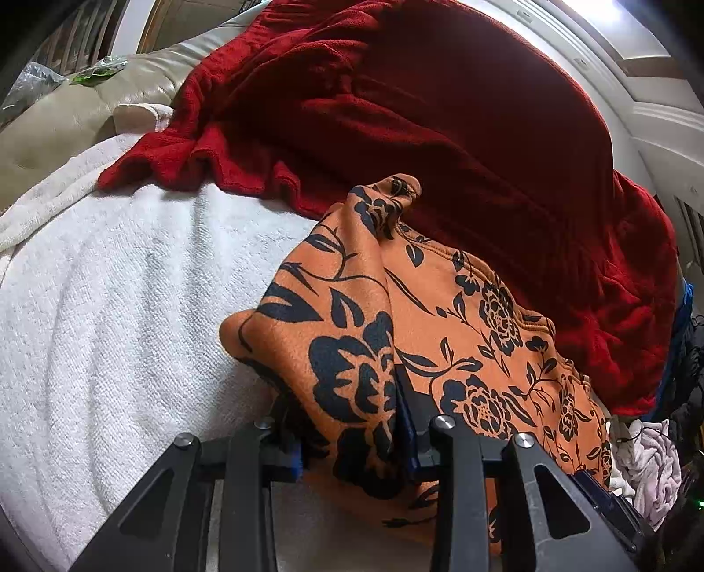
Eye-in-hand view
the surface at <323, 156> z distance from camera (centimeters) = 29.2
depth to the surface at <566, 395> (centimeters) = 23.4
d_depth(the surface at <185, 278>, the surface at <428, 491>) (centimeters) = 7.0
true distance the surface at <559, 431> to the surface at <323, 156> (centimeters) = 40.4
depth reading for the surface at <308, 355> (centimeters) = 8.3
camera-to-surface at <422, 156> distance (centimeters) = 29.6
